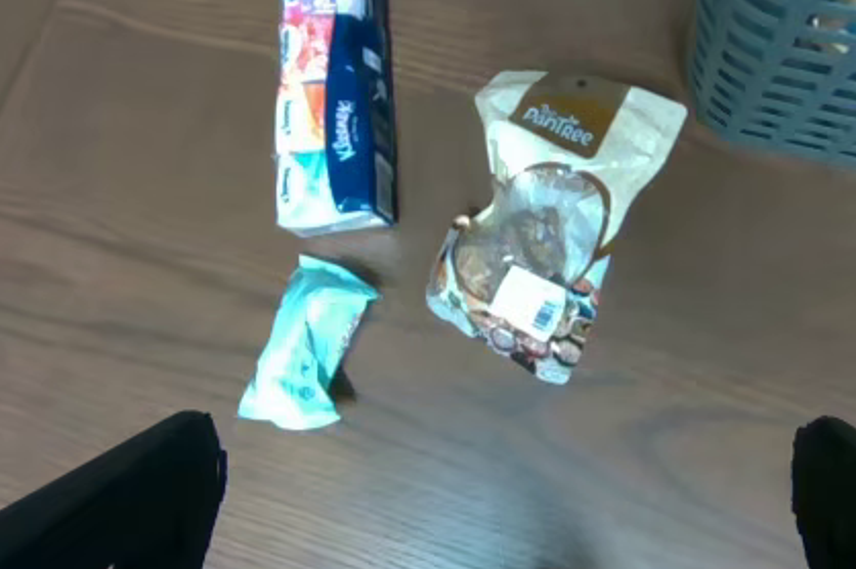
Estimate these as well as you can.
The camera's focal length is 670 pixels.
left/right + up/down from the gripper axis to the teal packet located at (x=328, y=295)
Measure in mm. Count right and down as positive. [-121, 179]
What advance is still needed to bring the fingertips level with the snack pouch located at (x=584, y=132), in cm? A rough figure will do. 38
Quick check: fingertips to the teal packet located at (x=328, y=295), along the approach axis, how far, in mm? 316
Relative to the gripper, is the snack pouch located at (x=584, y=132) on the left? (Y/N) N.
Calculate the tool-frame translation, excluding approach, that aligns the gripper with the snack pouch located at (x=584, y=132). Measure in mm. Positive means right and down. [56, 82]
